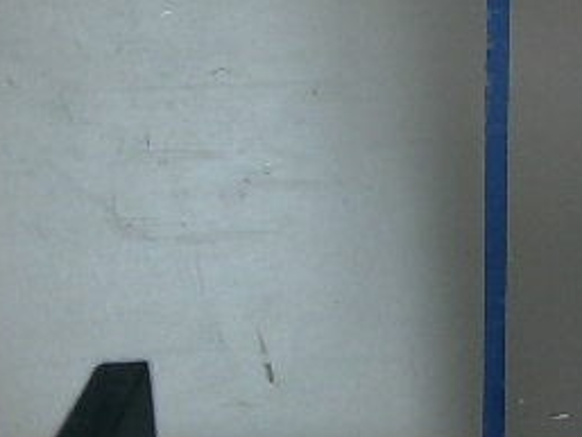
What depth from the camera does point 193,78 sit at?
1.489 ft

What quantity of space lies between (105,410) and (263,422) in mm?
370

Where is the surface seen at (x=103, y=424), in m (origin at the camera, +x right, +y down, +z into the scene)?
(-0.022, 0.024, 0.132)

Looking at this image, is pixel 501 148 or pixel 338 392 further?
pixel 338 392

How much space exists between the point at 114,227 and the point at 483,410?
18.6cm

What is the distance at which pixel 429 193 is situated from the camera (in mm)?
460

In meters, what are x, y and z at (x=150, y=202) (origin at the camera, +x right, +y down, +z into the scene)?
(-0.061, -0.007, 0.472)

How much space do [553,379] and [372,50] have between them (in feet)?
0.562

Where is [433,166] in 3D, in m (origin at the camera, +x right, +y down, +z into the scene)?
(0.062, -0.022, 0.456)

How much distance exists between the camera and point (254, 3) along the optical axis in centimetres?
44.2

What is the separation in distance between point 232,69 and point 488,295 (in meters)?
0.151

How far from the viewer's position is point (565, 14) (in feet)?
1.418

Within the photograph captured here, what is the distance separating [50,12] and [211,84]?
2.88 inches

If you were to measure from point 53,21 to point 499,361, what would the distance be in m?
0.245

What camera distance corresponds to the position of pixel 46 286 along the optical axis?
48.7 cm

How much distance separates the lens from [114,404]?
0.137m

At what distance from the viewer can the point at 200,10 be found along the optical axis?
0.445 meters

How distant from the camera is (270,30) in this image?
0.445m

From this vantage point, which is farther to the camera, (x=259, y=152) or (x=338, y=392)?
(x=338, y=392)

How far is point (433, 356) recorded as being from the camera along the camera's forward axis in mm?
483
